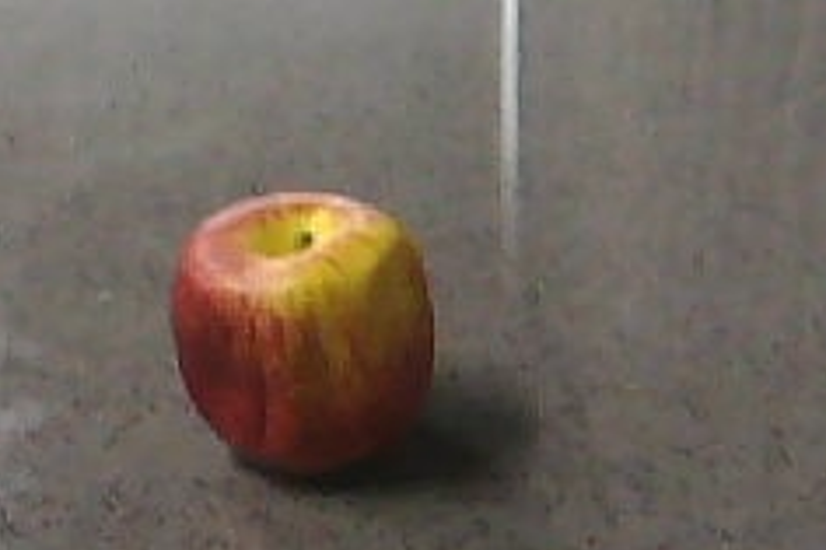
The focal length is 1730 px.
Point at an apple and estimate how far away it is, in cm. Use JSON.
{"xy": [302, 292], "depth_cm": 44.3}
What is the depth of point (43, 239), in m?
0.61
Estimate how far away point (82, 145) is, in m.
0.68
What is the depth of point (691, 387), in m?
0.50
